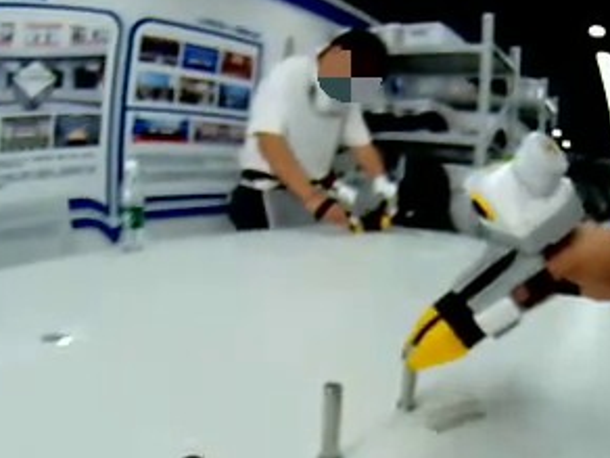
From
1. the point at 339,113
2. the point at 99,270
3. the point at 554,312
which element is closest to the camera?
the point at 554,312

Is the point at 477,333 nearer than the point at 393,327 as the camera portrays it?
Yes

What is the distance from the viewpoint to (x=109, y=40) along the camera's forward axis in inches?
80.14

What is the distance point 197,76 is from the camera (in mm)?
2486

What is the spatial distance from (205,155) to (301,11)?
1.36 m

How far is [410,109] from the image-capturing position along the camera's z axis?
2.50 m

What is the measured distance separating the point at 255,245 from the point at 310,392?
32.16 inches

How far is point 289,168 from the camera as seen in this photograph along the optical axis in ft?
4.77

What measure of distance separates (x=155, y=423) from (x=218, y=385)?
3.11 inches

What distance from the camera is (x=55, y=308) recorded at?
58.1 cm

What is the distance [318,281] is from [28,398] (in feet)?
1.75

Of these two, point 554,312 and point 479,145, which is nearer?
point 554,312

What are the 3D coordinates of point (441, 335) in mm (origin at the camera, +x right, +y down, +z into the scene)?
(101, 77, 308)

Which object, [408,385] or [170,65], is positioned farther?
[170,65]

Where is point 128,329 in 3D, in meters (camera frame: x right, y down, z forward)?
(-0.218, 0.112, 0.502)

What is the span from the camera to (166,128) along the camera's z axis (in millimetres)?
2386

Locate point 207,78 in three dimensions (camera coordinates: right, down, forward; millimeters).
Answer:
(-588, -932, 2547)

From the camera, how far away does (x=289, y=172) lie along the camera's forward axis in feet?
4.77

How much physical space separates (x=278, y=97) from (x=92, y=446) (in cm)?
136.6

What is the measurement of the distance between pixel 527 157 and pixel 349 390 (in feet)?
0.81

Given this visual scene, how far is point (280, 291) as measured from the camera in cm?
69.9

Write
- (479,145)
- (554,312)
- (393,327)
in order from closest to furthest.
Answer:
(393,327) < (554,312) < (479,145)

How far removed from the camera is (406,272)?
893 millimetres
